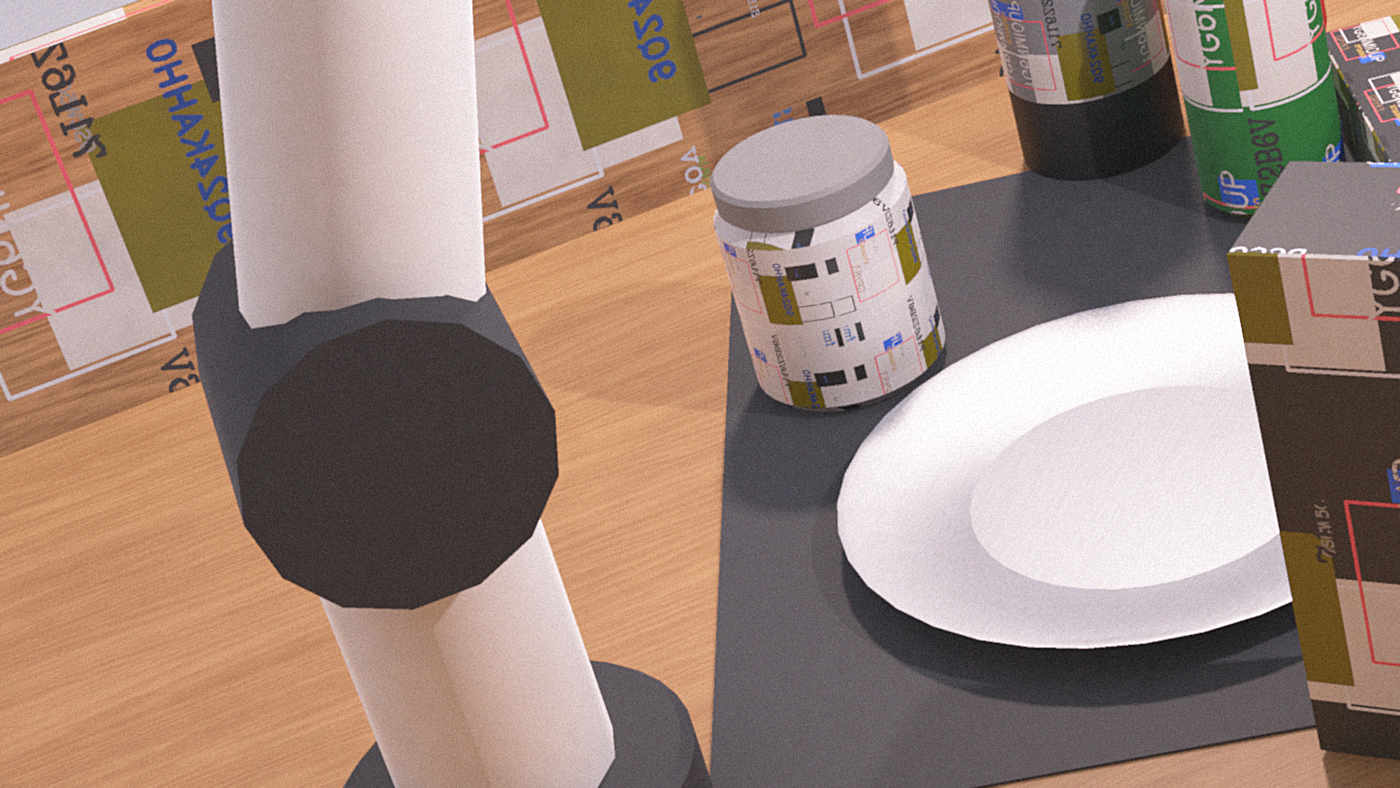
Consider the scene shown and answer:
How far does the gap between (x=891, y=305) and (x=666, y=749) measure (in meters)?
0.27

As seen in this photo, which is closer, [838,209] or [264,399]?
[264,399]

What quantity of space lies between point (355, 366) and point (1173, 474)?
1.229ft

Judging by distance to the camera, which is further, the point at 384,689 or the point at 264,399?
the point at 384,689

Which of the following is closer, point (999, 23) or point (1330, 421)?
point (1330, 421)

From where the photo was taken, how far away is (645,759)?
0.97 metres

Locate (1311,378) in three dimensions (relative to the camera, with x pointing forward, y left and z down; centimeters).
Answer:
(86.0, -18.2, -0.5)

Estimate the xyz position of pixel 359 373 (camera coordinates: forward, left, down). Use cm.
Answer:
(85.0, 10.0, -0.6)

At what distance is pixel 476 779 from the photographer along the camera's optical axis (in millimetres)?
945

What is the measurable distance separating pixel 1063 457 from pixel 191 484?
40.9 cm

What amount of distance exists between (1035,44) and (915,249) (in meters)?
0.15

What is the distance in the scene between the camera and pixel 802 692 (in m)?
1.04

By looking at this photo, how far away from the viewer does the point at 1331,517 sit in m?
0.89

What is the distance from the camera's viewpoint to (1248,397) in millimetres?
1125

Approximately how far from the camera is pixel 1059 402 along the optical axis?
115.4 centimetres

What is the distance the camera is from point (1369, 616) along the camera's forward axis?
90.1cm

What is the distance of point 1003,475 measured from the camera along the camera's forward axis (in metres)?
1.12
